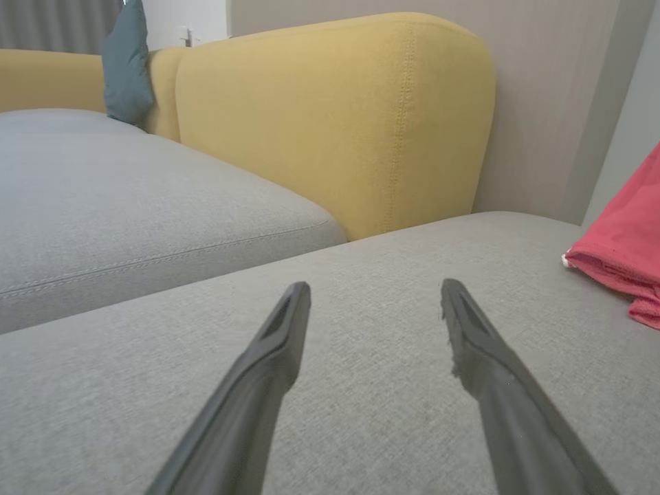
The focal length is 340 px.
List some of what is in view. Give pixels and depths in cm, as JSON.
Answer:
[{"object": "mustard-yellow backrest", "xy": [347, 115], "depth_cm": 60.5}, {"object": "teal pillow", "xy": [127, 62], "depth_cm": 145.1}]

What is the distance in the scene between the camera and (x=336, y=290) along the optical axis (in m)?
0.268

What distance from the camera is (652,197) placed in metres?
0.276

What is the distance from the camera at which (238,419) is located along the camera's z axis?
64 millimetres

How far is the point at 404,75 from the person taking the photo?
523 millimetres

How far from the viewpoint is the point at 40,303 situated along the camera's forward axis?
359 millimetres

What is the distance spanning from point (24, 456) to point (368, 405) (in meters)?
0.144

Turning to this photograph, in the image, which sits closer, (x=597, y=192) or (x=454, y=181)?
(x=454, y=181)

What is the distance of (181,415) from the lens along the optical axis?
0.157 m

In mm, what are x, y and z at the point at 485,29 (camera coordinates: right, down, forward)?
(324, -461, 679)

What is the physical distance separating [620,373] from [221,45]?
1.196 metres

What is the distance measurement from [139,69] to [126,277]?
1.382 metres

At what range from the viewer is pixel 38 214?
46.0 cm

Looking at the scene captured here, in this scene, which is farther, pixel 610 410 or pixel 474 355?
pixel 610 410

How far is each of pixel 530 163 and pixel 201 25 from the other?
180.1cm

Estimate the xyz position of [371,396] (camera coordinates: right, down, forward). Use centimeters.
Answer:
(2.1, 7.5, 16.5)

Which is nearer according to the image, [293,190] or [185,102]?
[293,190]

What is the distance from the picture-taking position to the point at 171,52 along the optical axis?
1.426m
